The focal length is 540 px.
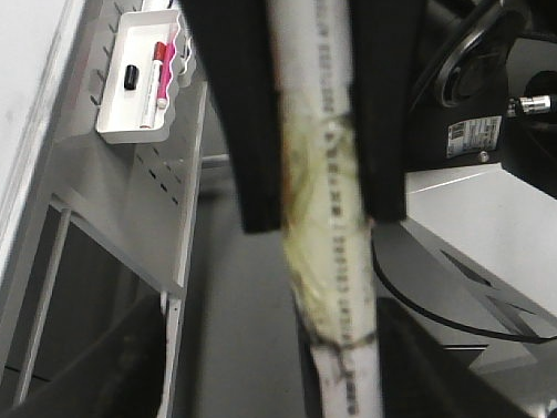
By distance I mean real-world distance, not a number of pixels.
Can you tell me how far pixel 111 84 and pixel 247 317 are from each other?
716 mm

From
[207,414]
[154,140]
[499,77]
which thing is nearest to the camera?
[499,77]

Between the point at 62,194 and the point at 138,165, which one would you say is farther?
the point at 138,165

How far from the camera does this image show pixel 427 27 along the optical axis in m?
0.35

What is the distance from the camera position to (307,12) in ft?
0.27

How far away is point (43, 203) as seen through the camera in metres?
0.50

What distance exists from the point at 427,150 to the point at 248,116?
0.39 m

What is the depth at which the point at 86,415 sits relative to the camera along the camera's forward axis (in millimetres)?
72

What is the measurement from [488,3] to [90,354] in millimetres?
317

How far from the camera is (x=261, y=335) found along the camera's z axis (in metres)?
1.24

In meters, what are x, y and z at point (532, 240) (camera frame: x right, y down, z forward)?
(0.211, 0.025, 0.465)

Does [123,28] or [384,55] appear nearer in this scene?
[384,55]

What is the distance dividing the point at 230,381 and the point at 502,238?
2.832 feet

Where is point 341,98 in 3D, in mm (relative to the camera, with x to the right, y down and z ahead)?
(10, -18, 86)

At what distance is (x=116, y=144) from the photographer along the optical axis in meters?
0.69

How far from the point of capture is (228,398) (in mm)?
1187

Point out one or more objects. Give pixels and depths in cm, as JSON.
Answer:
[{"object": "white marker", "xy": [331, 269], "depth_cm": 9.0}]

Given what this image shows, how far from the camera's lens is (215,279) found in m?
1.32
